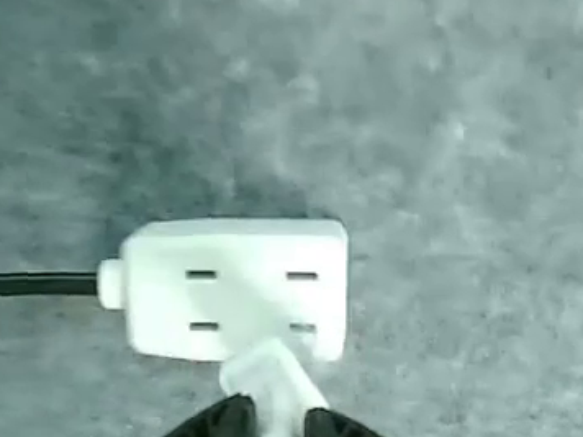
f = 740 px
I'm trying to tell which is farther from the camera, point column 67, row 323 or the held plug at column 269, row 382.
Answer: Point column 67, row 323 lies farther out.
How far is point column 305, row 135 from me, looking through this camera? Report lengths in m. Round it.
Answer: I'd say 0.17m.
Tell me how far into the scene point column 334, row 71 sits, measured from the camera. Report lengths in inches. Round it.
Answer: 7in or so.
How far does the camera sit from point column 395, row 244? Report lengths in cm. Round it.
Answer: I'd estimate 17cm.
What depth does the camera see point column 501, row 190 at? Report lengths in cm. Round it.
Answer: 17cm, roughly.
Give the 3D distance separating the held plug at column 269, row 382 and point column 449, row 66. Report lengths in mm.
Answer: approx 79mm
